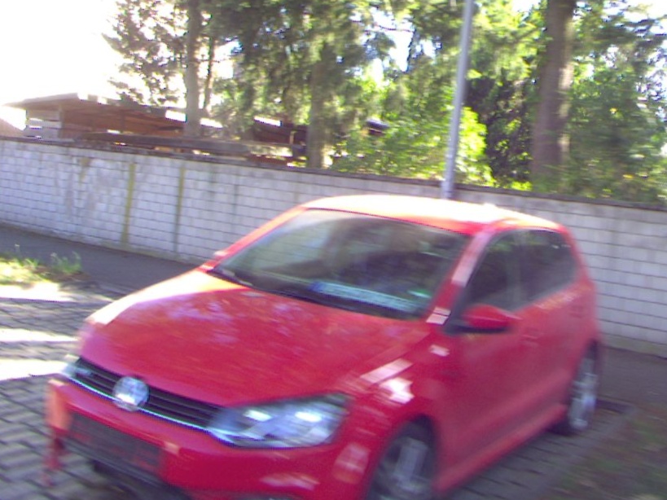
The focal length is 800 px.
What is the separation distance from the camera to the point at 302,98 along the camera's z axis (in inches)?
558

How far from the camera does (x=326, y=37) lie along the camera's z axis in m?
9.95

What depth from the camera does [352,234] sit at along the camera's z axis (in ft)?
13.9

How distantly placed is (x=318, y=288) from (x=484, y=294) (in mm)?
873

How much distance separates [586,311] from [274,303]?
8.13 feet

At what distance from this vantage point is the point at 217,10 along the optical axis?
9.93 metres

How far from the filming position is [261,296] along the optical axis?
3.81 m

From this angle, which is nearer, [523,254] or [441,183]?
[523,254]

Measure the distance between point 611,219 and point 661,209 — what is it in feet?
1.68

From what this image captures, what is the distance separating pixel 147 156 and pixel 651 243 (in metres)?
7.13

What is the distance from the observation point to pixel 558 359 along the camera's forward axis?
15.8 ft

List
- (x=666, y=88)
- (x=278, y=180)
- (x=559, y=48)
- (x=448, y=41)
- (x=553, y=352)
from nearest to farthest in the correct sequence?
(x=553, y=352), (x=666, y=88), (x=559, y=48), (x=278, y=180), (x=448, y=41)

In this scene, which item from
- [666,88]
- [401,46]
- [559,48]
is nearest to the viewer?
[666,88]

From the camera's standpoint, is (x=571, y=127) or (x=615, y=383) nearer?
(x=615, y=383)

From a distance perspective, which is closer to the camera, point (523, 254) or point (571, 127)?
point (523, 254)

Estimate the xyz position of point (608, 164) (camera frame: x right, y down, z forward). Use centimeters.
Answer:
(289, -86, 820)

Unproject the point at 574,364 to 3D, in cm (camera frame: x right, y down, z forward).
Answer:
(155, 70, 507)

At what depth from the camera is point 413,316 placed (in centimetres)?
366

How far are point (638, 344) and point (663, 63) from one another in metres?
2.76

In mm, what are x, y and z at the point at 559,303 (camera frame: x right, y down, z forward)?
(1391, 315, 4846)

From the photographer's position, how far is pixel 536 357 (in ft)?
14.4

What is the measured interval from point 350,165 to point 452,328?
6187 millimetres

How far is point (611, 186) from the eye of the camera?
8178 millimetres
